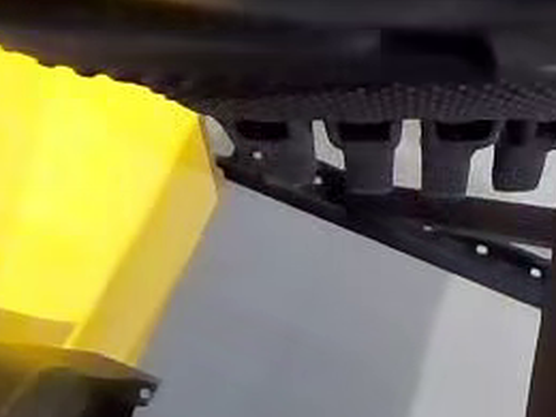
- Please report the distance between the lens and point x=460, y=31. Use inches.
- 2.2 in
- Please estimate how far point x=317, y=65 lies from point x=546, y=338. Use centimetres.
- 4.3 cm
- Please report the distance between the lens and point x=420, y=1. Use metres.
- 0.052 m
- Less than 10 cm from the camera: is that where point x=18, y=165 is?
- No
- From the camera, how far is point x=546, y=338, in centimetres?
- 7.4 cm
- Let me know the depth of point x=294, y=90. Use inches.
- 3.0 in
